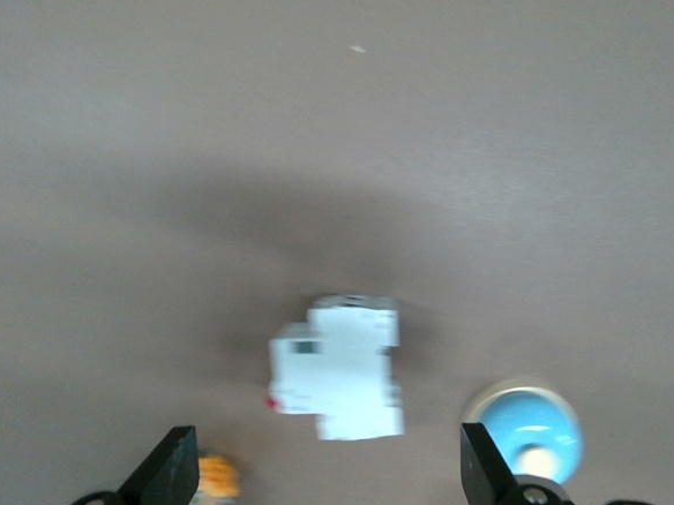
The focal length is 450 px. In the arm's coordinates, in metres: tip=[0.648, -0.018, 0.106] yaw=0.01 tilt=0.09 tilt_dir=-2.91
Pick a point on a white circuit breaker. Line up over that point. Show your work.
White circuit breaker: at (339, 369)
Where the gripper would land: (349, 358)
Error right in the image ≈ -0.005 m
Error up in the image ≈ -0.007 m
Image right, in the arm's axes = (cos(yaw), sin(yaw)) = (cos(0.01), sin(0.01)) = (1.000, 0.010)
Image up, in the arm's axes = (-sin(yaw), cos(yaw)) = (-0.010, 1.000)
Move = error right · image right + error up · image up = -0.005 · (1.000, 0.010) + (-0.007) · (-0.010, 1.000) = (-0.005, -0.007) m
Target = tip + move = (0.648, -0.018) + (-0.005, -0.007) = (0.643, -0.025) m
Distance to move = √((-0.005)² + (-0.007)²) = 0.009 m
Lined up before moving (within 0.02 m)? 0.009 < 0.02, so yes
